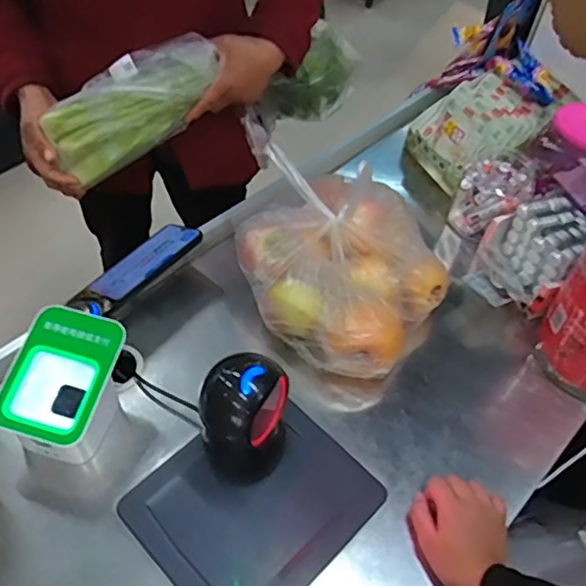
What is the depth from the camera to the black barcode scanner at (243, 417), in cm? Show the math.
Edges: (244, 352), (243, 483)
True size across the line of sight ~ 13.8 cm
Apparent size = sqrt((244 - 243)**2 + (483 - 352)**2) = 131 px
Focal length ~ 600 px
Depth = focal length * true size / apparent size = 600 * 13.8 / 131 = 63.2 cm
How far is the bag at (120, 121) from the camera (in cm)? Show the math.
Edges: (57, 164), (216, 50)
True size across the line of sight ~ 29.5 cm
Apparent size = sqrt((216 - 57)**2 + (164 - 50)**2) = 196 px
Depth = focal length * true size / apparent size = 600 * 29.5 / 196 = 90.3 cm
